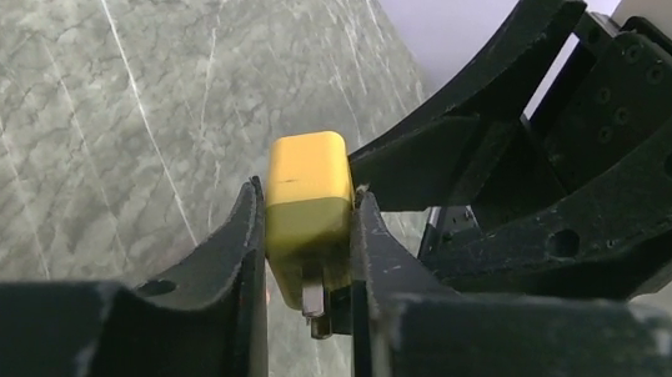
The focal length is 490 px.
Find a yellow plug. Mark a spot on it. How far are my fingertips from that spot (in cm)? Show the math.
Where the fingertips would meet: at (319, 198), depth ≈ 14.9 cm
Yellow plug: at (309, 187), depth ≈ 14.3 cm
Ahead = object depth − fingertip depth = 14.3 − 14.9 = -0.6 cm
Right of the fingertips ≈ -0.3 cm
Down from the fingertips ≈ -0.4 cm
Distance = √(ahead² + right² + down²) = √((-0.6)² + (-0.3)² + (-0.4)²) = 0.8 cm
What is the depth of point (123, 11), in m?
0.287
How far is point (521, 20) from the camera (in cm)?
16.6
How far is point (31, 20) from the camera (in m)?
0.238
